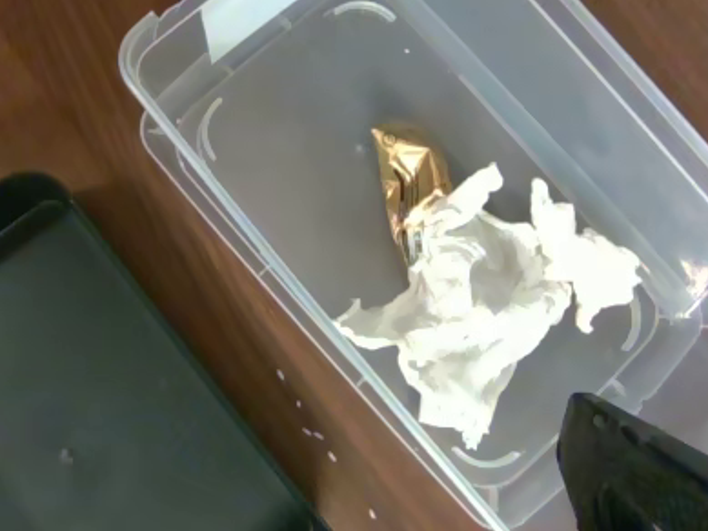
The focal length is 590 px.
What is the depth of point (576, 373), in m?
0.352
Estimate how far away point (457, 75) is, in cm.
37.3
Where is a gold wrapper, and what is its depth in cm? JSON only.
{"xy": [412, 164], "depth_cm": 33.3}
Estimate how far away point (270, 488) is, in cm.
33.2
